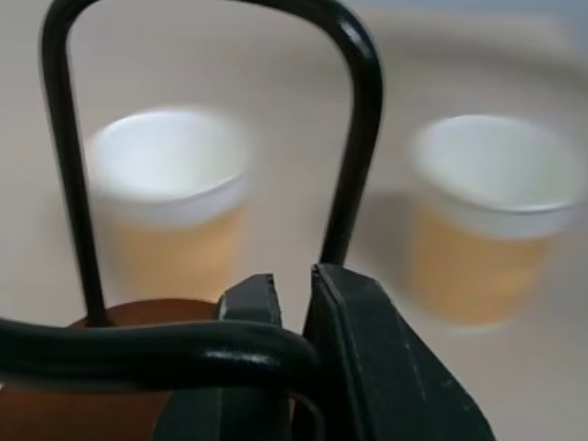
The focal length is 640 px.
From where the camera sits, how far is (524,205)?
274mm

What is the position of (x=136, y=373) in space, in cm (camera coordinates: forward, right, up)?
(6.1, -1.5, -1.5)

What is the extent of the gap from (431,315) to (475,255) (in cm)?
4.5

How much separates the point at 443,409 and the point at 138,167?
0.223 meters

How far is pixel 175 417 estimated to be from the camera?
6.3 cm

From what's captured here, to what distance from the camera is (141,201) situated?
0.252 meters

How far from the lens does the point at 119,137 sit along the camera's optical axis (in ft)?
0.913

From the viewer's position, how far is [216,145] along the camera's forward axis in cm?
28.4

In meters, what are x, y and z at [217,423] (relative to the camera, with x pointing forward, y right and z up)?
(0.062, -0.008, -0.020)

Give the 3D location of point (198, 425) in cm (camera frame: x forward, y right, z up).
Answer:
(6.2, -0.9, -2.0)

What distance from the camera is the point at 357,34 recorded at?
4.43 inches

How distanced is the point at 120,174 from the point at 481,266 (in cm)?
15.8

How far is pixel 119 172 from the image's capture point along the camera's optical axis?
0.263 m

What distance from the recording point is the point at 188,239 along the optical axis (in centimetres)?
27.1

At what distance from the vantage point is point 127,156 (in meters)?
0.273
